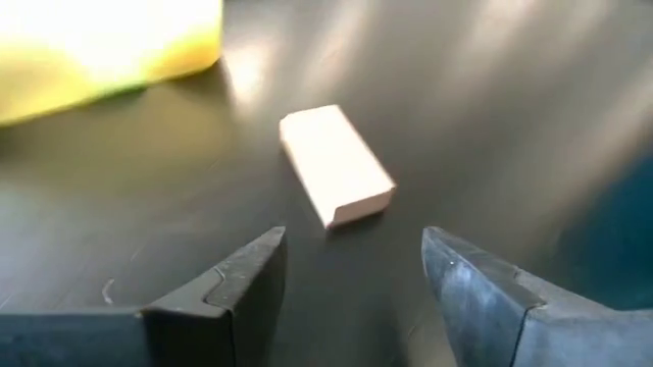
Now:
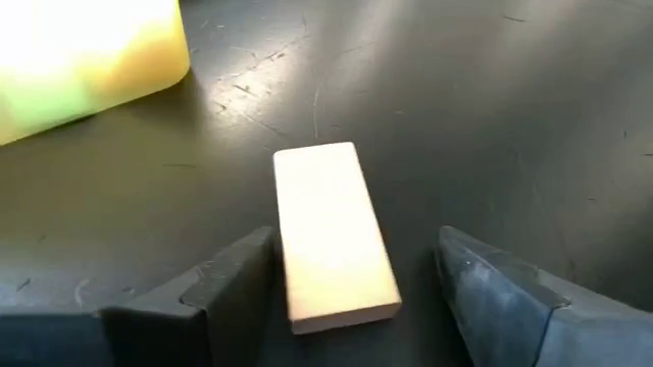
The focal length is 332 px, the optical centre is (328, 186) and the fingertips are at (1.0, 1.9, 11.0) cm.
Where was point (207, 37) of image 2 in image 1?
[229, 30]
